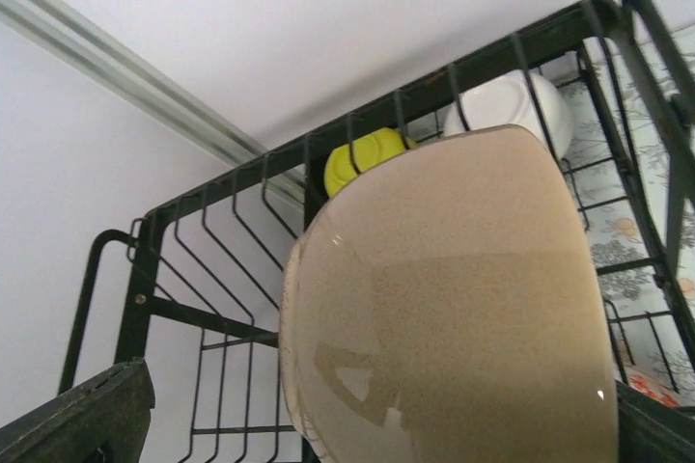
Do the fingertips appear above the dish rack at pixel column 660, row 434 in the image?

Yes.

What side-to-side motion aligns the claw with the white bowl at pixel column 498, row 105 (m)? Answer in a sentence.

Centering the tool tip on the white bowl at pixel column 498, row 105 calls for a sideways translation of 0.132 m to the right.

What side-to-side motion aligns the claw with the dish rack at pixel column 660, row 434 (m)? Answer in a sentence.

Centering the tool tip on the dish rack at pixel column 660, row 434 calls for a sideways translation of 0.045 m to the right.

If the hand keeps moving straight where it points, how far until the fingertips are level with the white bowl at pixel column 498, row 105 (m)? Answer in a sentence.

The forward distance from the fingertips along the gripper's axis to the white bowl at pixel column 498, row 105 is 0.295 m.

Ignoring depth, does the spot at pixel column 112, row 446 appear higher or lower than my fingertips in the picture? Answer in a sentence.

The spot at pixel column 112, row 446 is lower in the picture.

